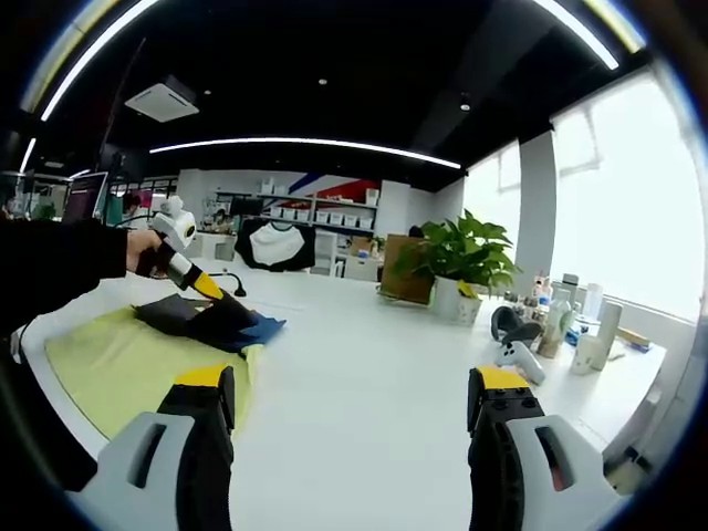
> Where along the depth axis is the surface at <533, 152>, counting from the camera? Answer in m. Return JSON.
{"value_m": 1.877}
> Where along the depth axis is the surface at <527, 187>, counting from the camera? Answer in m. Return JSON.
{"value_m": 2.080}
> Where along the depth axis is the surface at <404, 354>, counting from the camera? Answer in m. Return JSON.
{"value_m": 0.422}
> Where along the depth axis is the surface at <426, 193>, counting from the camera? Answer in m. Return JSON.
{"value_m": 5.342}
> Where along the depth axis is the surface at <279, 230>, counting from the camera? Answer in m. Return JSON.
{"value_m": 1.305}
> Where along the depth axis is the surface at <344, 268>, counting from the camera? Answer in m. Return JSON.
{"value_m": 2.999}
